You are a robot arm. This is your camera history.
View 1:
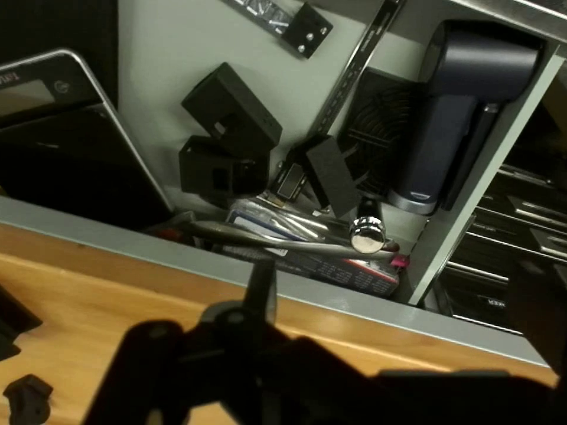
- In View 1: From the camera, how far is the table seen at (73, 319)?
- 390 mm
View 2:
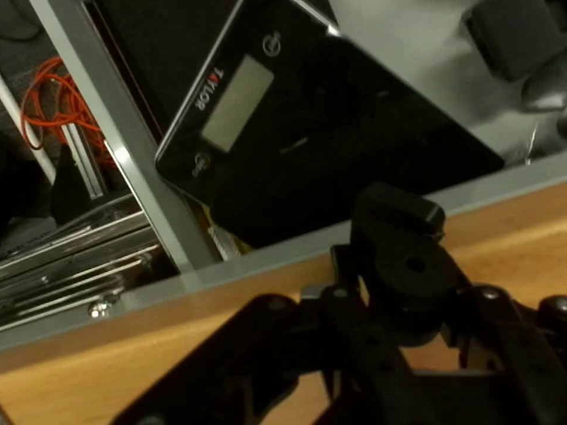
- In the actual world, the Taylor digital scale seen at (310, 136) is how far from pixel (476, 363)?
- 188 mm
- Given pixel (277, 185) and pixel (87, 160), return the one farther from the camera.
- pixel (87, 160)
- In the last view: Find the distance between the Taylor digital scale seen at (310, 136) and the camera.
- 274 mm
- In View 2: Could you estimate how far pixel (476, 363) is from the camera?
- 113 mm
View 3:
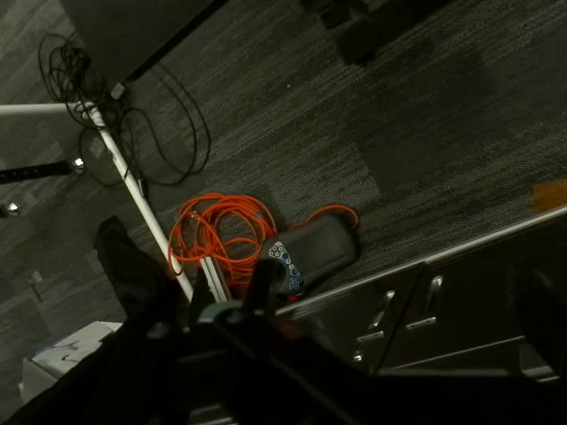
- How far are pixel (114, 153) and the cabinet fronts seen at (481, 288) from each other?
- 1234 mm
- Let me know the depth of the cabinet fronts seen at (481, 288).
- 669 mm
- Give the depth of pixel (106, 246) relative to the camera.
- 1612 mm
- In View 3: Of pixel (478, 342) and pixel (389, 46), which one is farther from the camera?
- pixel (389, 46)
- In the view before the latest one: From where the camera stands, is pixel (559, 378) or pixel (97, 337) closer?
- pixel (559, 378)
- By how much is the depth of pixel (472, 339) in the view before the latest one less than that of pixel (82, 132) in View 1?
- 301 mm
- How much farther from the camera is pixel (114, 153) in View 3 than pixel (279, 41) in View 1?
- 1088 mm
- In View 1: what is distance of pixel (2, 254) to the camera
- 360 mm
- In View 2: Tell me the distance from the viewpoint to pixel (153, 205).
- 300 mm
